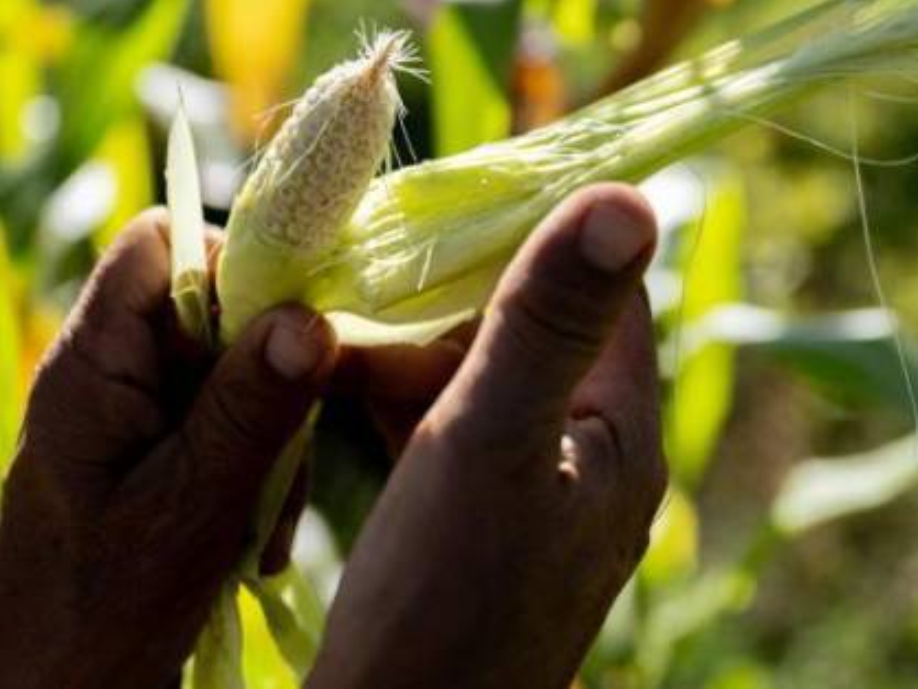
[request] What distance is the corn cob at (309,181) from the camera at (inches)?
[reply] 28.7
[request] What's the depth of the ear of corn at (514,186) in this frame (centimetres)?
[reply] 74.8
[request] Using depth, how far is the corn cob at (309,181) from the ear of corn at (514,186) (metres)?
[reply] 0.048
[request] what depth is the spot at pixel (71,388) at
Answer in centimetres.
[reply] 74.0
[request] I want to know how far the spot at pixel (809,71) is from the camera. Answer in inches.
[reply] 29.1
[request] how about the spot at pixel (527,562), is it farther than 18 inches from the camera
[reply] Yes
